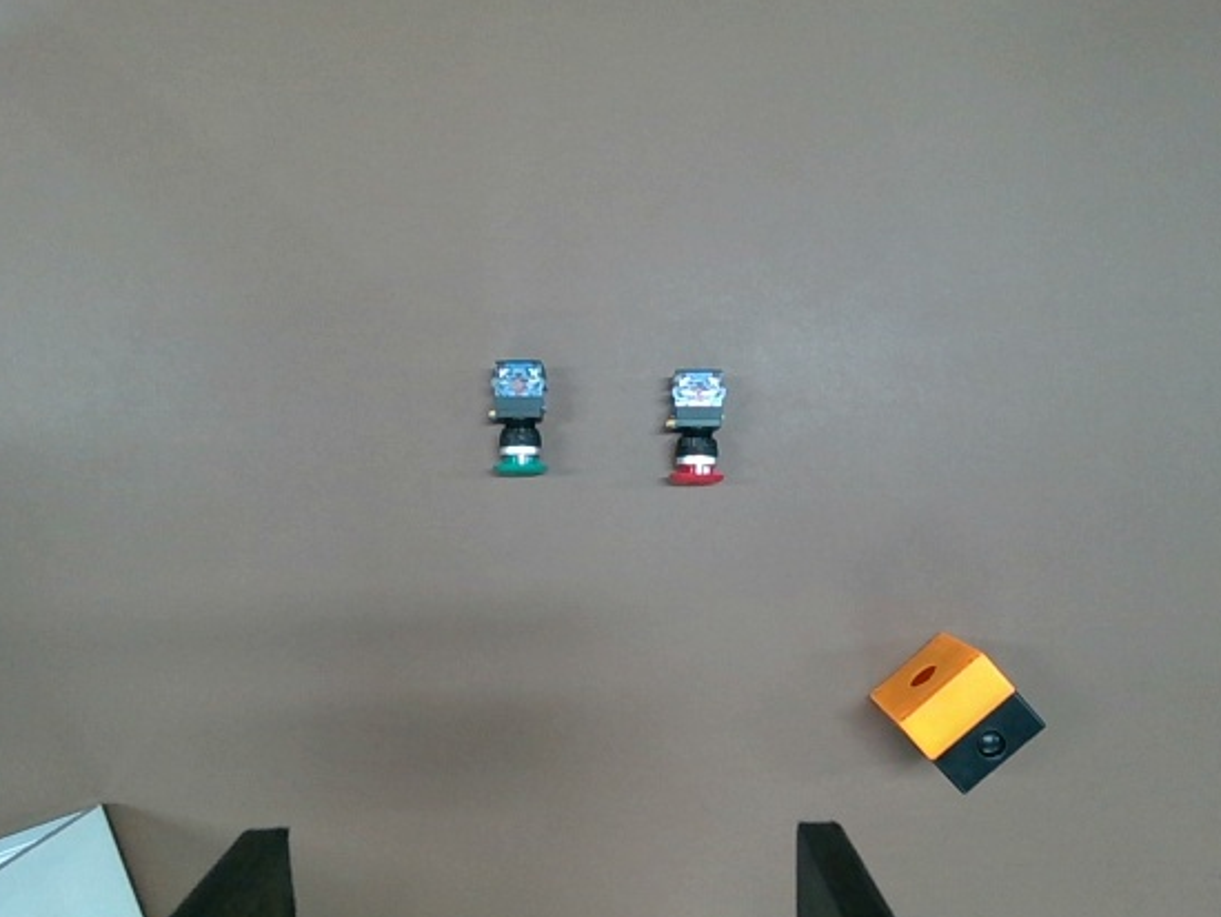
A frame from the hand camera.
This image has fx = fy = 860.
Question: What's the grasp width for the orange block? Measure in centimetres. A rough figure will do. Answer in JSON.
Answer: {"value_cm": 7}

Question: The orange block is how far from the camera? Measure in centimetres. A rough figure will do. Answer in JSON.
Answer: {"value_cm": 56}

